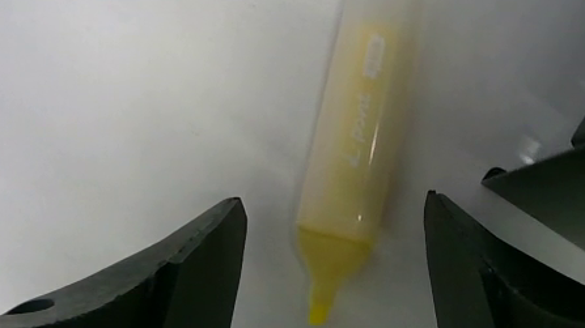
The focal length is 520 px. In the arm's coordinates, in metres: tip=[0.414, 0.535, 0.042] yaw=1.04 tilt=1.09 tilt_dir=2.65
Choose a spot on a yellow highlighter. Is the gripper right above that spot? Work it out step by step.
Yellow highlighter: at (363, 118)
Spot straight below the gripper: (333, 207)
Error right in the image ≈ 0.010 m
Error up in the image ≈ 0.024 m
Image right, in the arm's axes = (cos(yaw), sin(yaw)) = (cos(1.04), sin(1.04)) = (0.506, 0.862)
Image up, in the arm's axes = (-sin(yaw), cos(yaw)) = (-0.862, 0.506)
Move = error right × image right + error up × image up = 0.010 × (0.506, 0.862) + 0.024 × (-0.862, 0.506) = (-0.016, 0.021) m
New position = tip + move = (0.414, 0.535) + (-0.016, 0.021) = (0.398, 0.556) m
Distance to move = √((-0.016)² + 0.021²) = 0.026 m
Lined up (within 0.02 m)? 0.026 ≥ 0.02, so no
